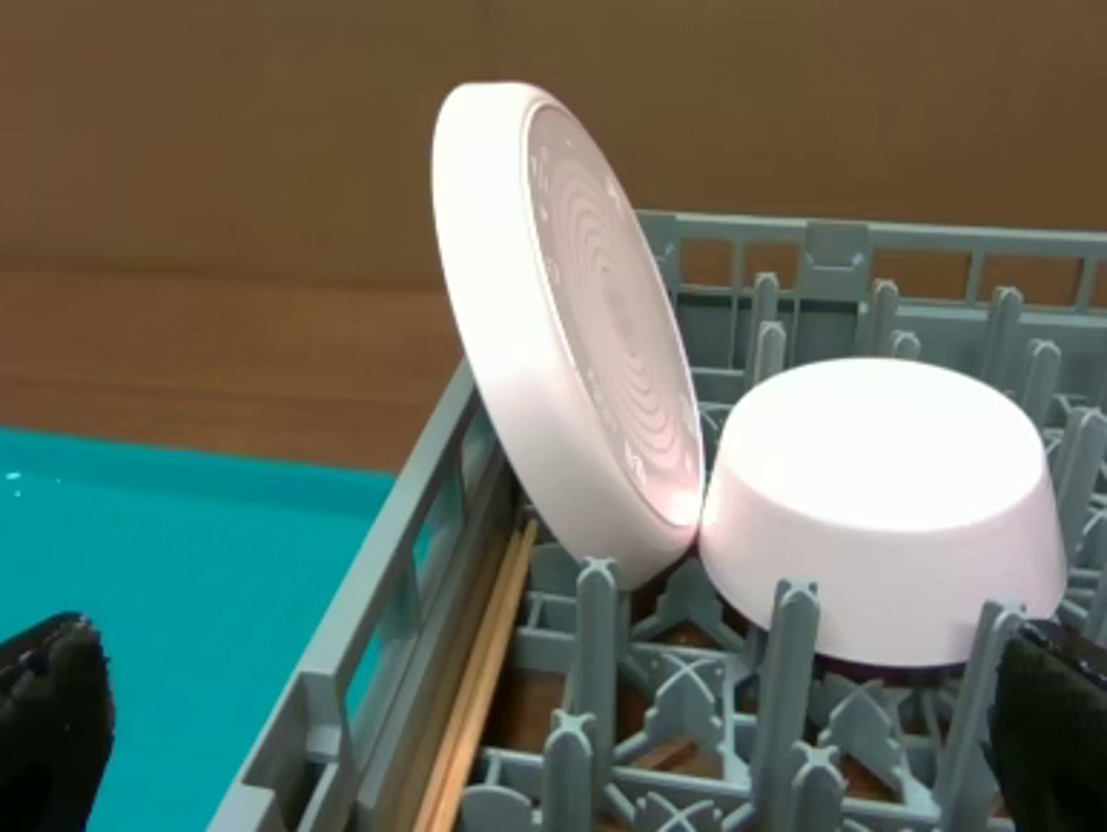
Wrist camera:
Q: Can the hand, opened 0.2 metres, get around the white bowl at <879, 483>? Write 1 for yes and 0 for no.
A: 1
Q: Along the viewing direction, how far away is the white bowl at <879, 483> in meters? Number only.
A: 0.274
